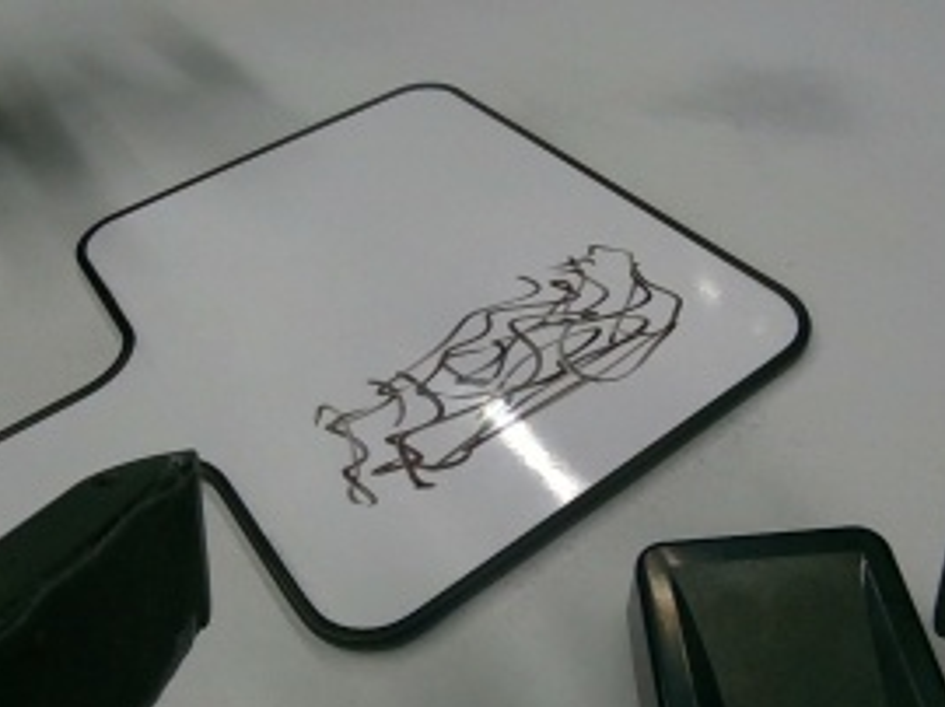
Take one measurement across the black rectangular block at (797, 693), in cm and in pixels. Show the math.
Actual size ≈ 5.0 cm
Edge pixels: (646, 706), (943, 681)
Size in pixels = √((943 − 646)² + (706 − 681)²) = 298 px
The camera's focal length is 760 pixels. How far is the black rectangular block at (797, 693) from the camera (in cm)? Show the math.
Depth = focal length × actual size ÷ size in pixels = 760 × 5.0 ÷ 298 = 12.8 cm
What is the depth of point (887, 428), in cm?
19.4
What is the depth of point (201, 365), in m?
0.23
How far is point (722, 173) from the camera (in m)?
0.27
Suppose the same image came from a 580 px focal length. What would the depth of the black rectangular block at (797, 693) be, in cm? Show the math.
Depth = focal length × actual size ÷ size in pixels = 580 × 5.0 ÷ 298 = 9.7 cm
